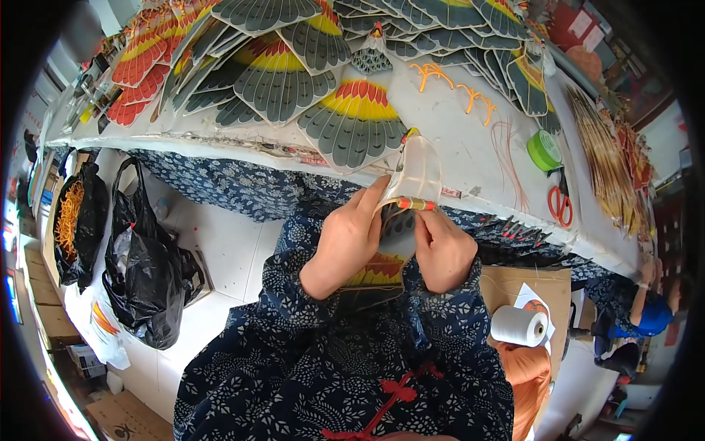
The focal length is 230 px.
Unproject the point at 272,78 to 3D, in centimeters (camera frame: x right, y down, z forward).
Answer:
(-16.2, -29.3, 36.3)

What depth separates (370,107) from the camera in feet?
1.298

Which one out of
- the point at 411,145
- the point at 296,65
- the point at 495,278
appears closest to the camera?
the point at 411,145

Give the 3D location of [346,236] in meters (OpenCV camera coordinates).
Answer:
(-0.008, 0.012, 0.260)

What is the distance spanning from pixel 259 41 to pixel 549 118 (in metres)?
0.894

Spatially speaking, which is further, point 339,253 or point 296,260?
point 296,260

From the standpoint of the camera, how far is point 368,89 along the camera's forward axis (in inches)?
15.57

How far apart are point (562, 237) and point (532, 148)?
0.864 ft

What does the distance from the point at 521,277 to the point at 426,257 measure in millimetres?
623

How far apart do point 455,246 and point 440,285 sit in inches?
2.11

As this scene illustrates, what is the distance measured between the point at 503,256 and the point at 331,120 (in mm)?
862

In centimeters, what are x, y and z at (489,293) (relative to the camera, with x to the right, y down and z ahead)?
(41.9, 21.1, 59.0)

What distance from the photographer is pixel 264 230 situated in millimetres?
1189

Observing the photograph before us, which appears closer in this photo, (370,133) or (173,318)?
(370,133)

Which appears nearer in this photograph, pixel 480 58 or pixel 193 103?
pixel 193 103

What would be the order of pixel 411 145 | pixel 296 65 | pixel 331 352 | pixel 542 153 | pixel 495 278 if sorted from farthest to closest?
pixel 495 278 → pixel 542 153 → pixel 296 65 → pixel 331 352 → pixel 411 145

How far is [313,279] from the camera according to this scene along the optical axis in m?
0.277

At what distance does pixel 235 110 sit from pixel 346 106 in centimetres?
23.4

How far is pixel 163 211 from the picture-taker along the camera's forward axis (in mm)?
1122

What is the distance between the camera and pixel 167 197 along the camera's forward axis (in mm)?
1203

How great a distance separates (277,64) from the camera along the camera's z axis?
0.357 metres

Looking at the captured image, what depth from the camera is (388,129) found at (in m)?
0.393

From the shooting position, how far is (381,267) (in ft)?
1.336
